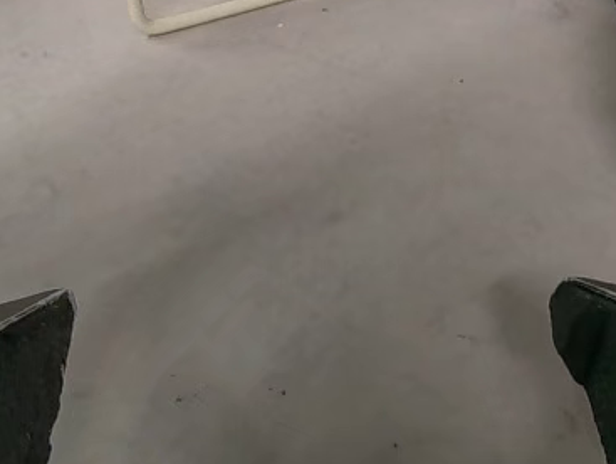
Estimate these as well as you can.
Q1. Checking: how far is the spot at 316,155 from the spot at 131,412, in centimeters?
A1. 7.3

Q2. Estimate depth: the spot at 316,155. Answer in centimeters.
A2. 15.7

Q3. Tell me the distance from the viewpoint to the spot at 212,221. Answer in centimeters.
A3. 14.5

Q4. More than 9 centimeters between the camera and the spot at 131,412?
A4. Yes.

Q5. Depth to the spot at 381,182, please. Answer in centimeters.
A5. 15.0

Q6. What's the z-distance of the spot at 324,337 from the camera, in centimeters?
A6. 12.5

